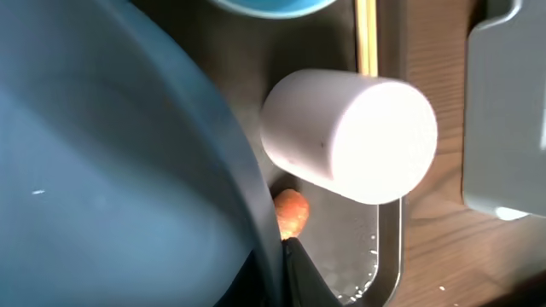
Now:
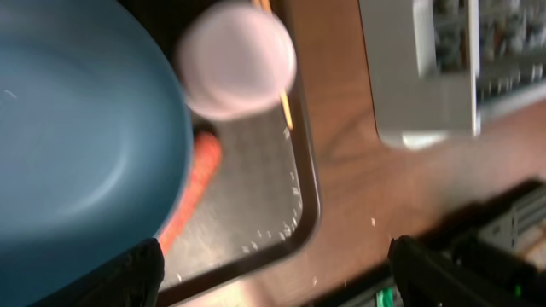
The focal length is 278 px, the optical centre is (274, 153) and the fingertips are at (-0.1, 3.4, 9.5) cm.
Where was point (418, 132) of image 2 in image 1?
[516, 210]
